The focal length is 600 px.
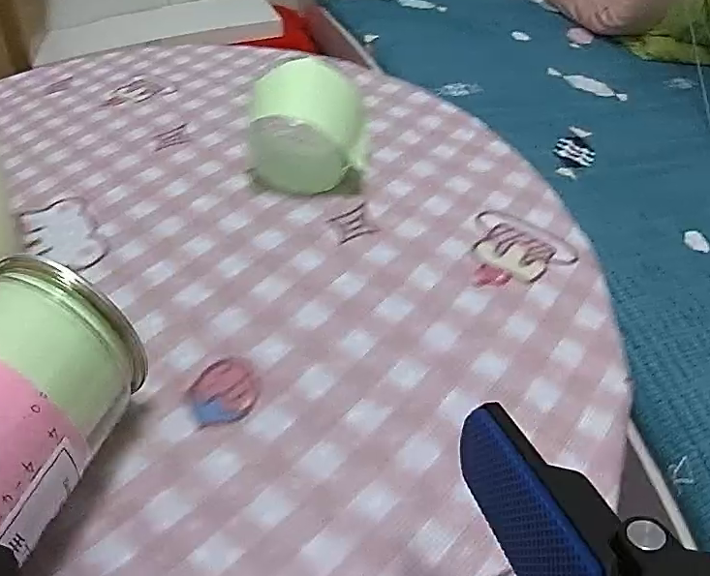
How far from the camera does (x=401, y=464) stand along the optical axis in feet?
0.653

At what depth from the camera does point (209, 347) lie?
0.768 ft

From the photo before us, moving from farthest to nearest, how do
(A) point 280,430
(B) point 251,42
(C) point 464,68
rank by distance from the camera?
(B) point 251,42, (C) point 464,68, (A) point 280,430

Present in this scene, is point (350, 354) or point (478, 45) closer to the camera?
point (350, 354)

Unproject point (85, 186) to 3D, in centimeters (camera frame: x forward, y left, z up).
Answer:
(31.7, 15.5, 5.9)

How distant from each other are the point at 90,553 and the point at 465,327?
0.166 metres

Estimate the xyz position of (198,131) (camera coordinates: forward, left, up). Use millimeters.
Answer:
(358, 98, 100)

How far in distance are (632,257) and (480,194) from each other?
0.491 metres

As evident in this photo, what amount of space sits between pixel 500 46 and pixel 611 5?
322 millimetres

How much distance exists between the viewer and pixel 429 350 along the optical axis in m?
0.235

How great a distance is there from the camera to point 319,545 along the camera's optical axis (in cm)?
17.7

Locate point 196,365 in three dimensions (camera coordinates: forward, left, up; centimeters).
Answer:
(22.8, 6.2, -3.1)

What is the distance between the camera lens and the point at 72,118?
1.246 feet

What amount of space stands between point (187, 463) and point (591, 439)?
0.146 m

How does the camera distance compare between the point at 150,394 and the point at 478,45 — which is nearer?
the point at 150,394

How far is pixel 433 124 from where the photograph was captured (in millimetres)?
364

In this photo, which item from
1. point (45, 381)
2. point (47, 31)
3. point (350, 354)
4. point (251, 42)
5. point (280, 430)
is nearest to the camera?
point (45, 381)

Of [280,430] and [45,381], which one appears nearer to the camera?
[45,381]

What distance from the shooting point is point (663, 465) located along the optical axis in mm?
508

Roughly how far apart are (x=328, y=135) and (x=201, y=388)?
5.30 inches

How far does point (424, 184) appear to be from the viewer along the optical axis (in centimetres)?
31.7

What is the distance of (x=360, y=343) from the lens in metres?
0.238

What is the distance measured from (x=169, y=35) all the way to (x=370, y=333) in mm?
1343
